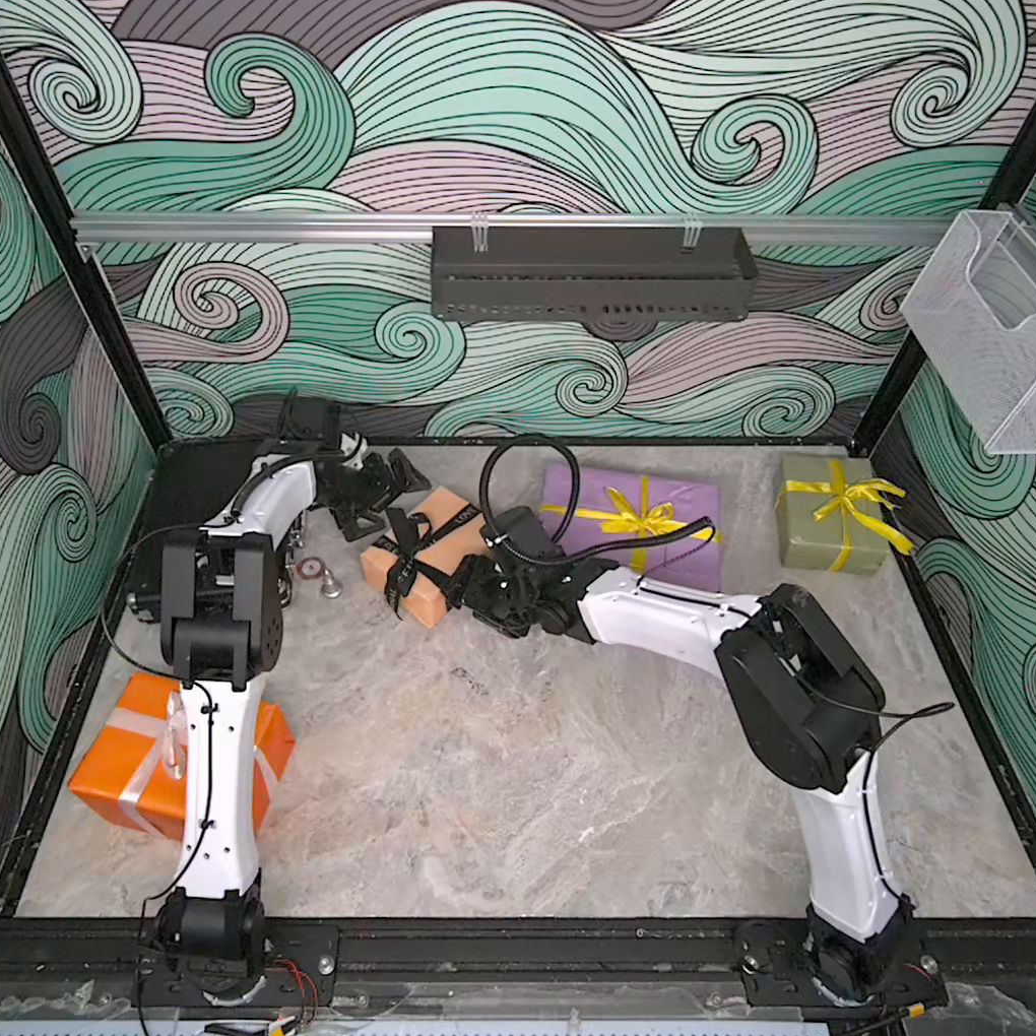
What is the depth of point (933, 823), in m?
0.843
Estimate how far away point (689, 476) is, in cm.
119.9
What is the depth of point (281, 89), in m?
0.862
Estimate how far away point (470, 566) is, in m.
0.881
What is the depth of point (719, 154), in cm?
91.7
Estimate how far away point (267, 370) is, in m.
1.159
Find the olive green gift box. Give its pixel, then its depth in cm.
(831, 511), 105.4 cm
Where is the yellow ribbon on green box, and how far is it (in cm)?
(851, 501), 106.2 cm
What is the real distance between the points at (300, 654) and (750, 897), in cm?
60.8
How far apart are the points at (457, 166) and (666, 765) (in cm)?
77.7
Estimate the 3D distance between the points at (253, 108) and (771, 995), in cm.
111.6
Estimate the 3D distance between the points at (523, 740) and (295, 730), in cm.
28.6
